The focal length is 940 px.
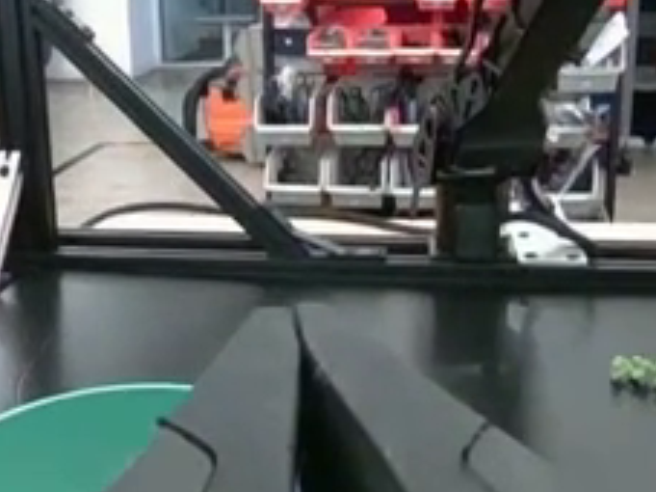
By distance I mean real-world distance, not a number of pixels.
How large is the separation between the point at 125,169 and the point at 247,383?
10.863ft

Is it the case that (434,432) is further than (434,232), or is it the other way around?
(434,232)

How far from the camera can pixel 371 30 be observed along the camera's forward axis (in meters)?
2.248

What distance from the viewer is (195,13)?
487.4 centimetres

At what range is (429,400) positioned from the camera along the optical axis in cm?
7.9

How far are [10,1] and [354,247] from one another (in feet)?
1.135

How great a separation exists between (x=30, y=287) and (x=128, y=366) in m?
0.181

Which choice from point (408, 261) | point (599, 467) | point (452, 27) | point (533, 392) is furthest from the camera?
point (452, 27)

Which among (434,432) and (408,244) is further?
(408,244)

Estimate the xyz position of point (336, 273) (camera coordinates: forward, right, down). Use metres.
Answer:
(0.746, 0.005, 0.021)

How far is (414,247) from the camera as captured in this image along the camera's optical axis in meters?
0.790

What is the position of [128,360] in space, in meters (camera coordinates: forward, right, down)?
(0.600, -0.132, 0.075)

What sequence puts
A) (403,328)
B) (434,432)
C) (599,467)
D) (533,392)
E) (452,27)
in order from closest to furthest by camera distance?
1. (434,432)
2. (599,467)
3. (533,392)
4. (403,328)
5. (452,27)

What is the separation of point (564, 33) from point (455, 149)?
0.163 m

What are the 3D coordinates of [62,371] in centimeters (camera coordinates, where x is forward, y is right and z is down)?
(58.0, -17.1, 8.1)

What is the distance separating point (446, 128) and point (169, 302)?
0.250 metres

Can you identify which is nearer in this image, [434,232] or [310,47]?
[434,232]

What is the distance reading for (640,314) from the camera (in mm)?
682

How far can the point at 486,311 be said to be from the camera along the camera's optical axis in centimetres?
69.0

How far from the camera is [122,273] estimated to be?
75.8 centimetres

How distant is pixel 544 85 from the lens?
621 mm

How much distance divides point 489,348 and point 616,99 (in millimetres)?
1937

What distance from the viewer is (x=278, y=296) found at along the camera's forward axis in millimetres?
710
